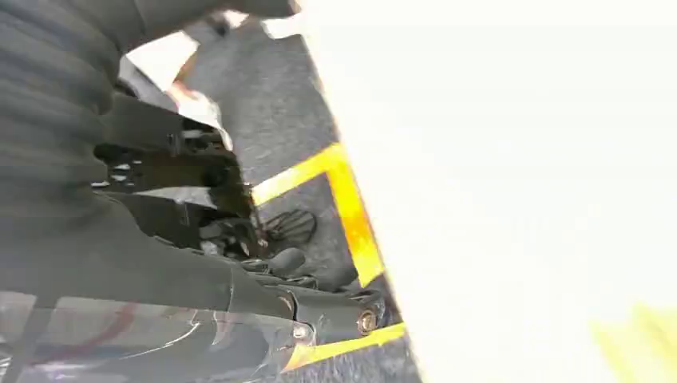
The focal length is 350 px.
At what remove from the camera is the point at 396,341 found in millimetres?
675
